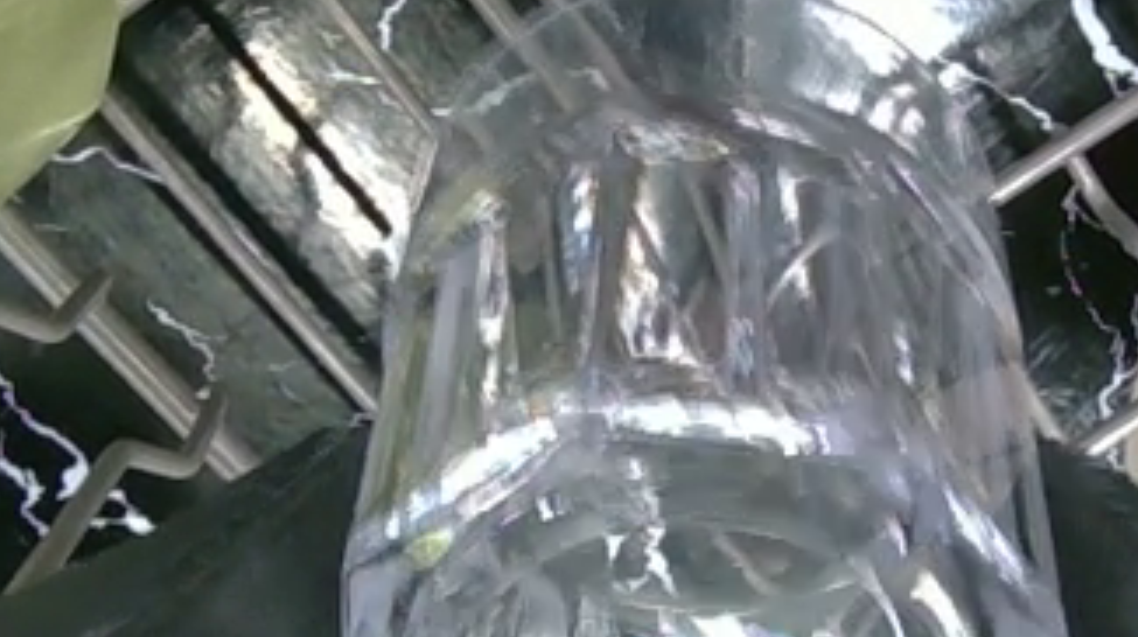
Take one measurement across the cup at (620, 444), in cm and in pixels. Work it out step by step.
Physical span ~ 6.5 cm
Edge pixels: (383, 404), (1046, 516)
Span in pixels = sqrt((1046 - 383)**2 + (516 - 404)**2) = 672 px
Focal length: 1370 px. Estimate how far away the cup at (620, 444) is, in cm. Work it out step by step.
Distance = focal length * physical span / span in pixels = 1370 * 6.5 / 672 = 13.3 cm
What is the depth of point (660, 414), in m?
0.12
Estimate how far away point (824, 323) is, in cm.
12.6
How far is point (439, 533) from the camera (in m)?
0.12
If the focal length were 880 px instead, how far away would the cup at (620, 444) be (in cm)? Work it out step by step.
Distance = focal length * physical span / span in pixels = 880 * 6.5 / 672 = 8.5 cm
